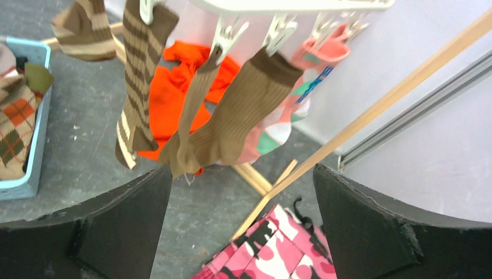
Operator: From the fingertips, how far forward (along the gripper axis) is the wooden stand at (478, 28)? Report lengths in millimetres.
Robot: 141 millimetres.
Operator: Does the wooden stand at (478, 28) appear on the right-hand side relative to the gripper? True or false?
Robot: True.
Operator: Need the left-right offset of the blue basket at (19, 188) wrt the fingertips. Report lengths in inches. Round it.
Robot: Left: 13 inches.
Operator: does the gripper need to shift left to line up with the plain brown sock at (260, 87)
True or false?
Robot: False.
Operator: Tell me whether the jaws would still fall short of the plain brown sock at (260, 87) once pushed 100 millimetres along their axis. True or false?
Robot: True.
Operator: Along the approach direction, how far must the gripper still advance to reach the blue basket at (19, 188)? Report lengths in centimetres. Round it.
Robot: 9 centimetres.
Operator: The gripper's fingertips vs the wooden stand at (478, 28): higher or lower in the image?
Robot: Lower.
